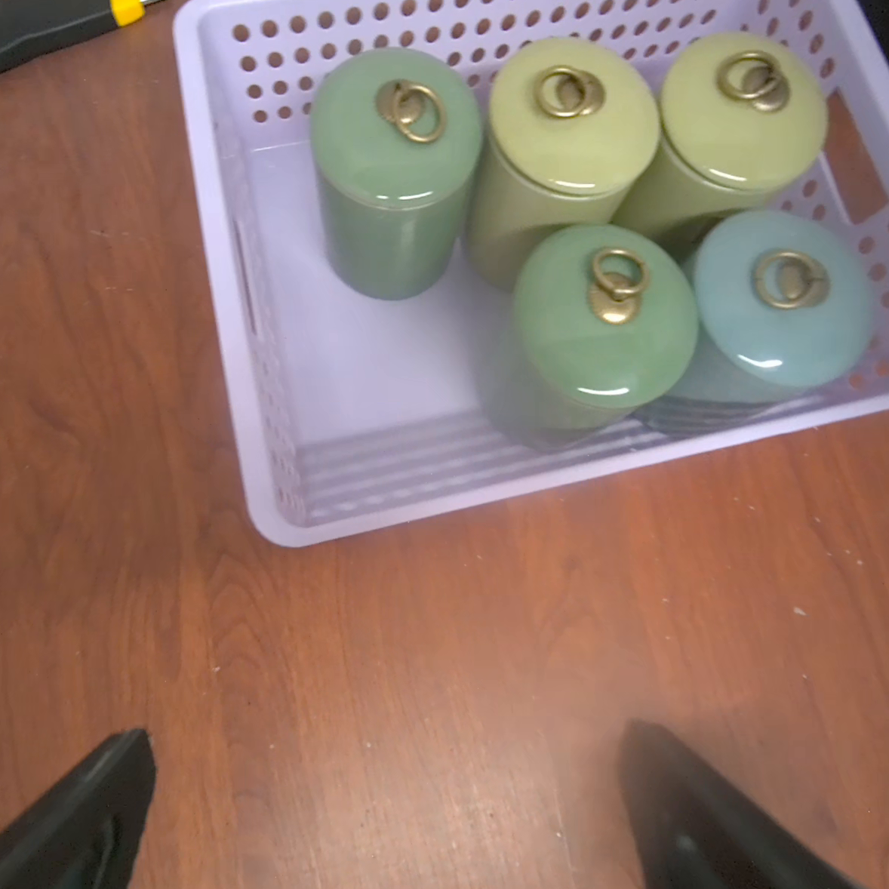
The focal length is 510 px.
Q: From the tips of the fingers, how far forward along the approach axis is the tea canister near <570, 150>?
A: 19.8 cm
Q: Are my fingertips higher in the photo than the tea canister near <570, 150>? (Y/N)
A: N
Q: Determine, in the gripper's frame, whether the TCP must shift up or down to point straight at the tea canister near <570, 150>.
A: up
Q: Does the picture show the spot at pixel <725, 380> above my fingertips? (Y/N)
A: Y
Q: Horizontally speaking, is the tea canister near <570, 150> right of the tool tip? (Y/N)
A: Y
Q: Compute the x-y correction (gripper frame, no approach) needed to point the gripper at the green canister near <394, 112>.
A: right by 0.2 cm, up by 11.3 cm
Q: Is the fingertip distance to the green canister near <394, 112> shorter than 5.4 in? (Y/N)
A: N
